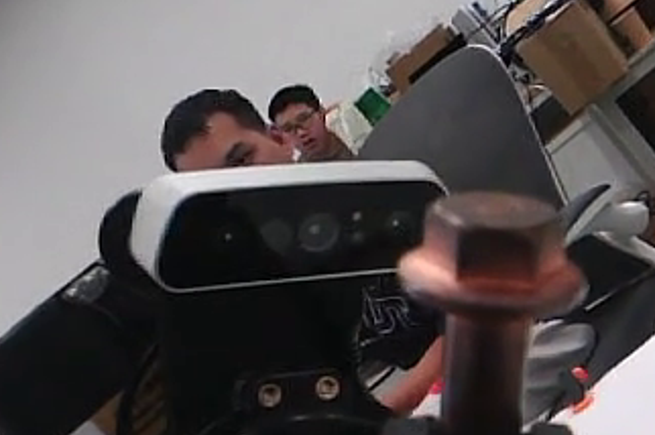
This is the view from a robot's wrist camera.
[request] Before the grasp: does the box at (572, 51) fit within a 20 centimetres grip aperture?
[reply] Yep
